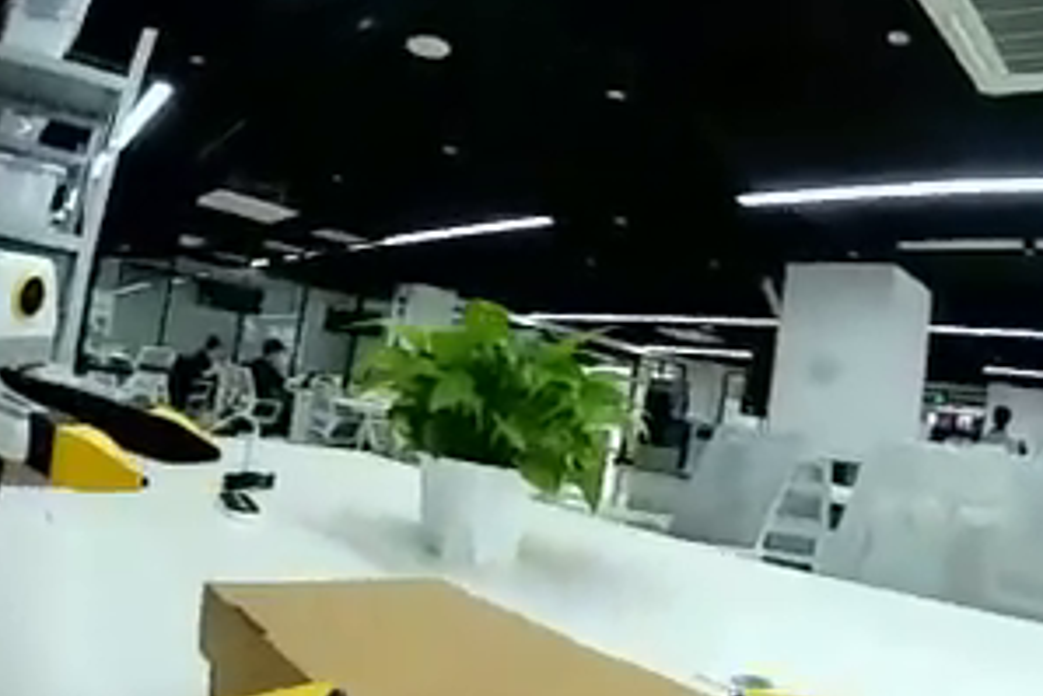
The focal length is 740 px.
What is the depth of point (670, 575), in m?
1.002
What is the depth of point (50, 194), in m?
2.130
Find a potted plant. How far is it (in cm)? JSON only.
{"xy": [502, 407], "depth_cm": 89.9}
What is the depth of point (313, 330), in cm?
542.0
